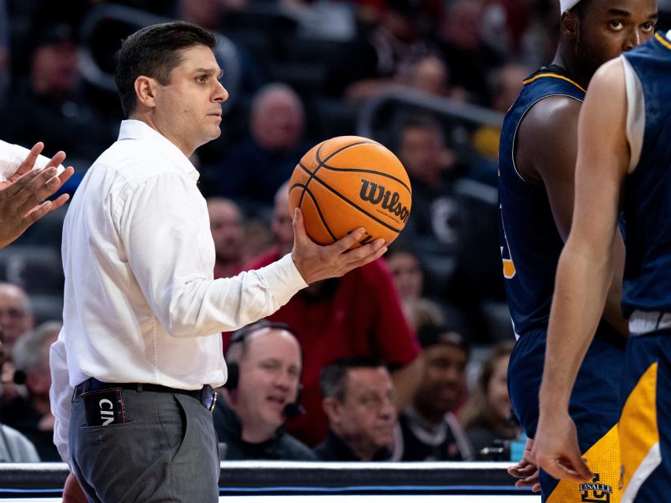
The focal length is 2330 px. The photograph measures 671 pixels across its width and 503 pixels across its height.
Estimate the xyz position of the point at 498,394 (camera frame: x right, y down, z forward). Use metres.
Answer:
(0.85, 0.75, 12.19)

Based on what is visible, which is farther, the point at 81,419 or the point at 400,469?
the point at 400,469

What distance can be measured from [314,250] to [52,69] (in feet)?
38.6

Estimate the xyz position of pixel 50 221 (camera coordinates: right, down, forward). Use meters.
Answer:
(-2.00, -0.21, 16.32)

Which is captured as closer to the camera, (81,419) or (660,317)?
(660,317)

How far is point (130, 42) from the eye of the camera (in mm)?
6259

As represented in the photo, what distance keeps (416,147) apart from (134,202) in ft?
36.2

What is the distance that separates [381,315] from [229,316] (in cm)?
579

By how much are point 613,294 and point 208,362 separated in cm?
103

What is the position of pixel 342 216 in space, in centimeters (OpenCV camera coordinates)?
(2, -9, 604)

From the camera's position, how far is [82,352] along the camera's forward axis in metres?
5.74

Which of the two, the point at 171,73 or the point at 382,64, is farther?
the point at 382,64

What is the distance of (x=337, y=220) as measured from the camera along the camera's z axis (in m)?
6.02

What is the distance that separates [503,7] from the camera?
936 inches

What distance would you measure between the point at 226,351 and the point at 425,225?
7015 mm

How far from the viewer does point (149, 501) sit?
551cm

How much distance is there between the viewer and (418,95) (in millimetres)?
19223

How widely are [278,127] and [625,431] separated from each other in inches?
478

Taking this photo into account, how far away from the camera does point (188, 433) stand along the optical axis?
564 centimetres

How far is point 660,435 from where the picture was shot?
451cm

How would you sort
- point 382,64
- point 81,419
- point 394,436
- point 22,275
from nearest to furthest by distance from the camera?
point 81,419 < point 394,436 < point 22,275 < point 382,64

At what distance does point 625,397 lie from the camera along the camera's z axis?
4695 mm

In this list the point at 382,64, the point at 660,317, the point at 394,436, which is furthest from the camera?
the point at 382,64
